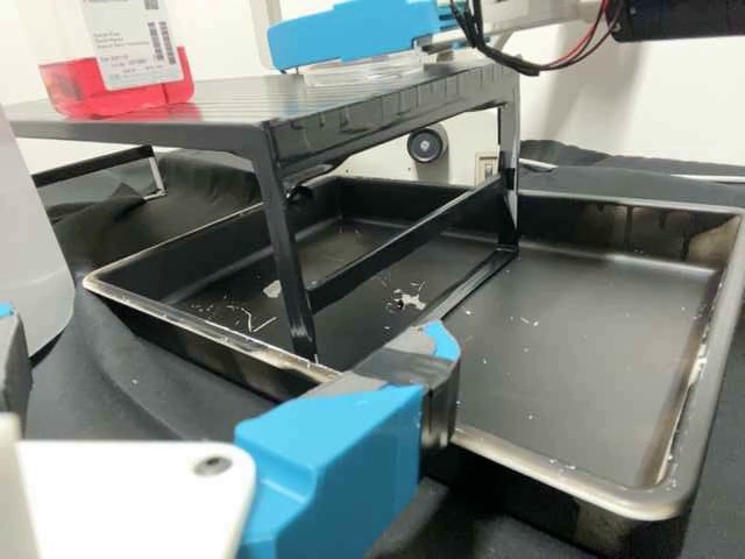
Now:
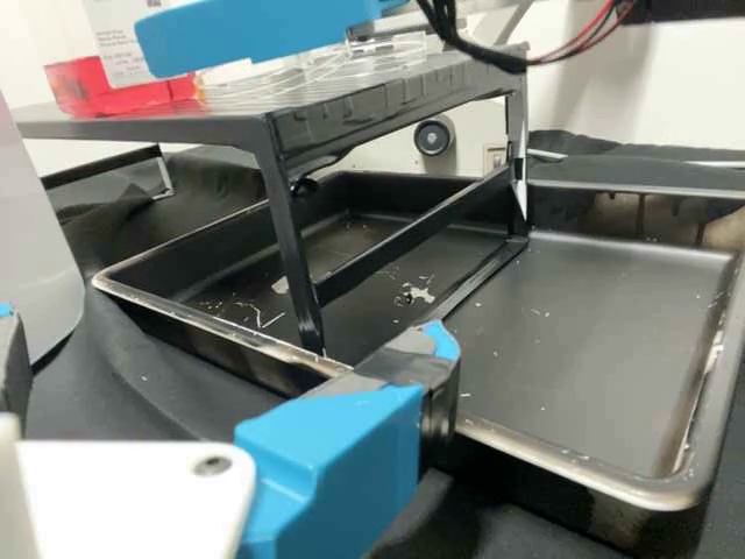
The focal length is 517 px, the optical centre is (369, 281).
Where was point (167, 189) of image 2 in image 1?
[158, 189]
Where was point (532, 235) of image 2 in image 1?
[522, 245]
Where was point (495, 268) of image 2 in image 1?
[485, 276]
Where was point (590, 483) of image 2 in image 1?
[576, 493]
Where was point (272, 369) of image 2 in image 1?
[264, 375]
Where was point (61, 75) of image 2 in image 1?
[56, 75]
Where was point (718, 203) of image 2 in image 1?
[704, 217]
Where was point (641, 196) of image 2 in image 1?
[629, 208]
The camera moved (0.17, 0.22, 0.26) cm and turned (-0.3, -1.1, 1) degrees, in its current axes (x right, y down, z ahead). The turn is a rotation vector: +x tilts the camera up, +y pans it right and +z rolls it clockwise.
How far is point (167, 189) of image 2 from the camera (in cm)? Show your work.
Match in image 1: (158, 189)
Lens distortion: small
Corrected for the turn = (158, 189) rotated by (0.3, 1.1, -1) degrees = (168, 191)
Disparity in y = 191 - 189 = 2 px, too small to triangulate
Depth by eye ≈ 77.3 cm
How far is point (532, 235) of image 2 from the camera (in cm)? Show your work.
Match in image 1: (522, 245)
Lens distortion: small
Corrected for the turn = (522, 245) rotated by (0.3, 1.1, -1) degrees = (532, 239)
Disparity in y = 239 - 235 = 4 px, too small to triangulate
Depth by eye ≈ 42.7 cm
